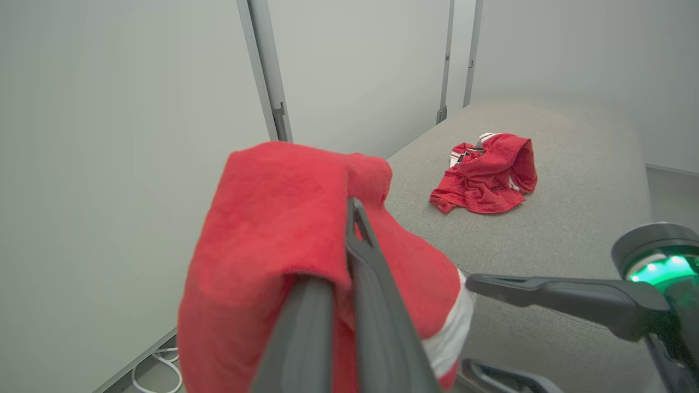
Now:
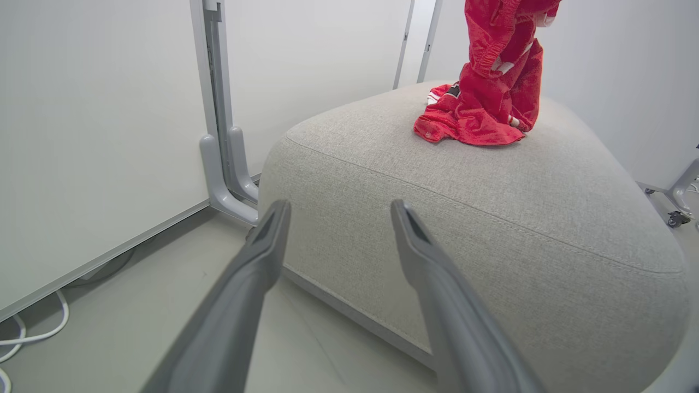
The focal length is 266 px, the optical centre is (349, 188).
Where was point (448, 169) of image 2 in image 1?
[451, 239]
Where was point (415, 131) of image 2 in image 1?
[430, 202]
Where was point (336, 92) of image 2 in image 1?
[383, 130]
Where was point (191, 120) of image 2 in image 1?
hidden
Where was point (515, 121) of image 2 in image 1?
[516, 188]
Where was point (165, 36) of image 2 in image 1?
[251, 137]
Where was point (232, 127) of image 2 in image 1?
hidden
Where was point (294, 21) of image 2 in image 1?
[339, 90]
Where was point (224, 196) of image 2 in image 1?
hidden
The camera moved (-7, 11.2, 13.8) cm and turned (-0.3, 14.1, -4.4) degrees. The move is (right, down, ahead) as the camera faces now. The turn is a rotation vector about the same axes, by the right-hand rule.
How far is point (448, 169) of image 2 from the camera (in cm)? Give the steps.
Same point in image 1: (451, 239)
Lens distortion: small
Corrected for the turn = (451, 239) rotated by (0.3, -14.1, 4.4) degrees = (377, 239)
Parallax in x = 377 − 448 = -71 px
Pixels from centre = 377 − 349 = 28 px
Depth = (focal length × move right − pixels from centre × move ahead) / parallax = (266 × (-7) − 28 × 13.8) / (-71) = (-1862 − 386.4) / (-71) = -2248.4 / (-71) = 31.7 cm
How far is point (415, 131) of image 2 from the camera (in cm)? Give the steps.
Same point in image 1: (430, 202)
Lens distortion: small
Corrected for the turn = (430, 202) rotated by (0.3, -14.1, 4.4) degrees = (361, 204)
Parallax in y = 204 − 131 = 73 px
Pixels from centre = 204 − 188 = 16 px
Depth = (focal length × move down − pixels from centre × move ahead) / parallax = (266 × 11.2 − 16 × 13.8) / 73 = (2979.2 − 220.8) / 73 = 2758.4 / 73 = 37.8 cm
